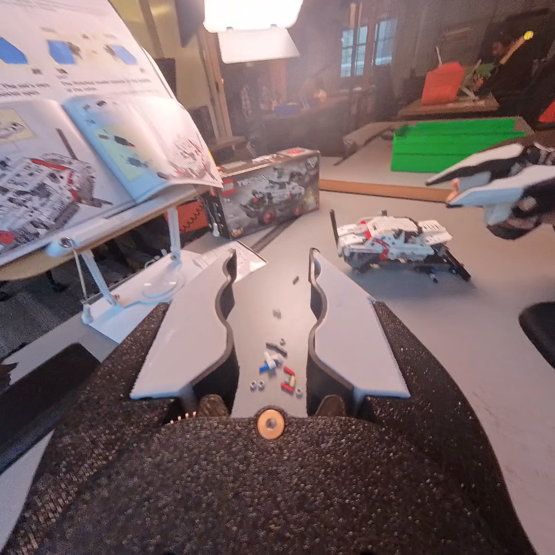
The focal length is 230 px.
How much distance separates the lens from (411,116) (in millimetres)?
2408

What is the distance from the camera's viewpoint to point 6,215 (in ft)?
0.722

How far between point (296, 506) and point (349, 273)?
39.4 centimetres

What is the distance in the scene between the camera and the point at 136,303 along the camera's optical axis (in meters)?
0.401

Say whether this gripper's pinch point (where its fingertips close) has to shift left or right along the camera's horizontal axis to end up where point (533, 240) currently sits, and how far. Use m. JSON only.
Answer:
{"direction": "right", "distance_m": 0.472}

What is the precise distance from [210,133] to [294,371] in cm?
234.1

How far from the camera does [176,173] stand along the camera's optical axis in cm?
31.6

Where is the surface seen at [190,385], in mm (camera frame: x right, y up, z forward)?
(-24, -30, 64)

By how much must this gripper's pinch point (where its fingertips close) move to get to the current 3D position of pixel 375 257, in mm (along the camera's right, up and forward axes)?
(162, 19, 231)

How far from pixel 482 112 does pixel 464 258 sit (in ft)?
9.566

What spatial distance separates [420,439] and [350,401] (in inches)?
0.68

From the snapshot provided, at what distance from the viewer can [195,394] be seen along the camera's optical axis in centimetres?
6.3

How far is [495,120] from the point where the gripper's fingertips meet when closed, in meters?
0.930

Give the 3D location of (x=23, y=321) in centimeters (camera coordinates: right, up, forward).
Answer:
(-157.9, -27.1, 144.9)

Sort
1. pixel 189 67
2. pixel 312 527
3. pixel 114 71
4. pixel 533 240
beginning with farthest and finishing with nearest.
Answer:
1. pixel 189 67
2. pixel 533 240
3. pixel 114 71
4. pixel 312 527

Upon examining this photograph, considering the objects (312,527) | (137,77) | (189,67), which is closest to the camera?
(312,527)

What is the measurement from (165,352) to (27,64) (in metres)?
0.381

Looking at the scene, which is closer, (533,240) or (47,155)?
(47,155)

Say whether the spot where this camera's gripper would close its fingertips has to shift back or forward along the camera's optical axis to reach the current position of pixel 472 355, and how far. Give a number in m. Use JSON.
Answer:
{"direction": "forward", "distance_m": 0.121}

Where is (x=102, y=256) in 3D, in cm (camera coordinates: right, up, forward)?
(-149.1, 17.8, 198.3)

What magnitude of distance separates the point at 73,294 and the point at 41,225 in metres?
1.812

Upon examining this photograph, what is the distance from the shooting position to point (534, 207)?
27.0cm

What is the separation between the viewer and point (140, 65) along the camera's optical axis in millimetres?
337

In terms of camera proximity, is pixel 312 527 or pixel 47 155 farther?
pixel 47 155

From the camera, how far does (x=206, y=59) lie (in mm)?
3784

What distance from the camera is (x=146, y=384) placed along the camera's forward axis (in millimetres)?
64

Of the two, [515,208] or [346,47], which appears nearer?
[515,208]
